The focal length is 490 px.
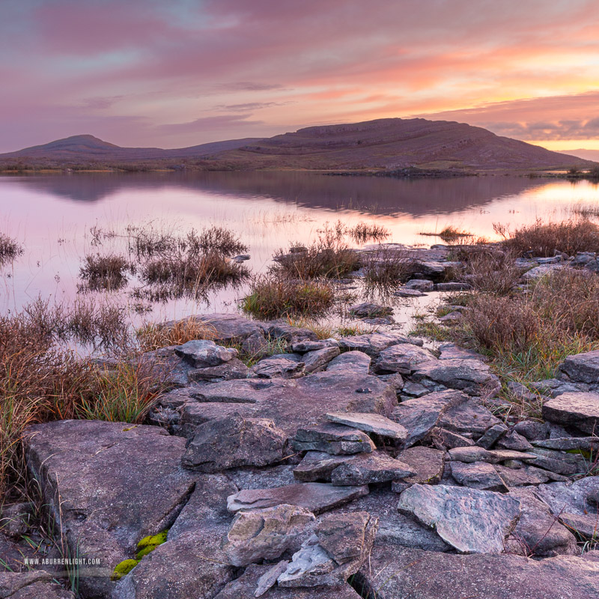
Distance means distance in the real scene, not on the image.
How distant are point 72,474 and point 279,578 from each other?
172 cm

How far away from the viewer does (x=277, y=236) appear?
18.3 metres

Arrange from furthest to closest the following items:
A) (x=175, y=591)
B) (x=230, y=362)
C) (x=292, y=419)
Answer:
(x=230, y=362)
(x=292, y=419)
(x=175, y=591)

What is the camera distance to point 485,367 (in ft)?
17.1

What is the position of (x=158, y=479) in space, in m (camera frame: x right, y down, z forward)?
(-0.92, 1.18, 3.17)

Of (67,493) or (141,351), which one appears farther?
(141,351)

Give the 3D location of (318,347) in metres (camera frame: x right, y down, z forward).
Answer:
(0.24, 0.60, 6.08)

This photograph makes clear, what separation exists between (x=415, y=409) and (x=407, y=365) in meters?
1.36

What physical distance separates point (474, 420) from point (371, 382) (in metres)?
1.00

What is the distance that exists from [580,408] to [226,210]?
22764 millimetres

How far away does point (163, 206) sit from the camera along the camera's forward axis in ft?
87.7

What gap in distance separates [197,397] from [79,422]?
1.04 meters

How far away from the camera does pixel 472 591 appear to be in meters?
2.15

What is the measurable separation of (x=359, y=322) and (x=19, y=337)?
5140 millimetres

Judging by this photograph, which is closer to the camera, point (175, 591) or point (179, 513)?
point (175, 591)

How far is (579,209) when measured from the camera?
76.6 feet

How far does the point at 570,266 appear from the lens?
10.6 meters

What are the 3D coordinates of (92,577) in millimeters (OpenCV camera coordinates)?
(-1062, 1426, 2488)

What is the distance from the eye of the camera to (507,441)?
152 inches

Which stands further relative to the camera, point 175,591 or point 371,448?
point 371,448

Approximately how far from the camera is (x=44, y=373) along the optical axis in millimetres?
4285

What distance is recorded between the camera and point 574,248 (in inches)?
520

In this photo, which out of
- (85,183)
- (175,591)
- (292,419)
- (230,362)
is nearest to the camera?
(175,591)
